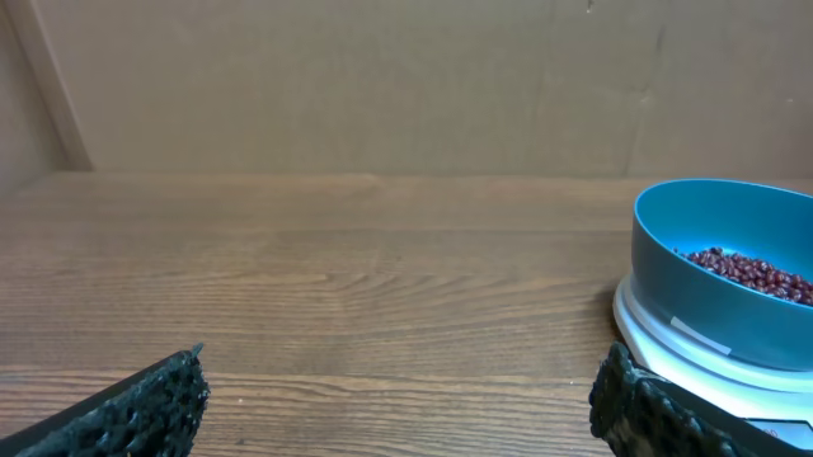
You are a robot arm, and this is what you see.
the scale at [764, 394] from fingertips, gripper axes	222 millimetres right, 131 millimetres down, 113 millimetres forward
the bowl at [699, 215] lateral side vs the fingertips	right
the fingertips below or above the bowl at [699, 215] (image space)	below
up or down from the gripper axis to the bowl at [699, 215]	down
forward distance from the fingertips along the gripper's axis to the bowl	248 millimetres
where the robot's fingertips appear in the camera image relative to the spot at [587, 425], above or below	above
